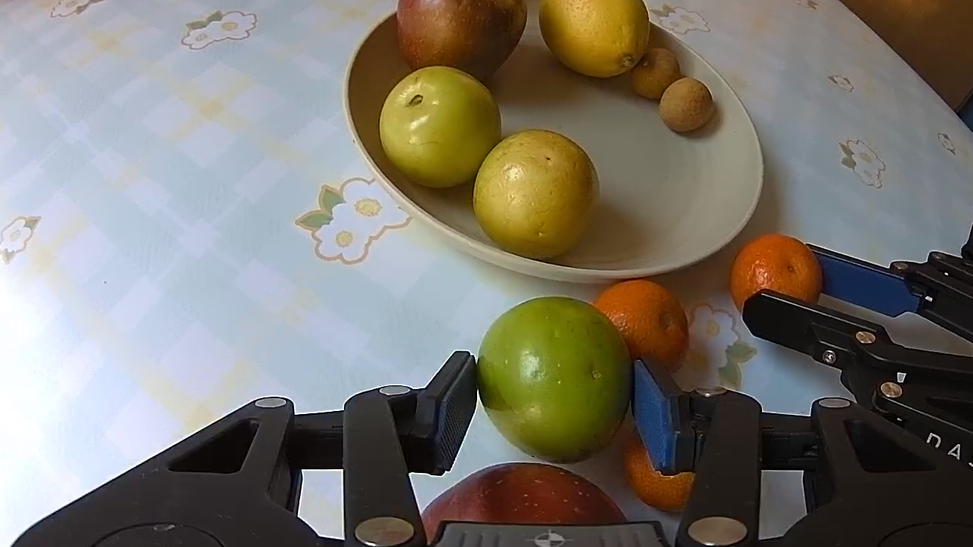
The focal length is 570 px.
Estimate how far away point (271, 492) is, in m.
0.067
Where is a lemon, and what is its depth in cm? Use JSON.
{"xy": [593, 18], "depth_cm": 26.3}
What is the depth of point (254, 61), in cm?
25.5
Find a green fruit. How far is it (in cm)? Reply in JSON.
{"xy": [555, 369], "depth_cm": 13.3}
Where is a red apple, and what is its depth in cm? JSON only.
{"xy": [463, 11], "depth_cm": 22.7}
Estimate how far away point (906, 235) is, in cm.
29.5
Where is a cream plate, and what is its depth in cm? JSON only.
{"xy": [677, 196], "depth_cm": 25.8}
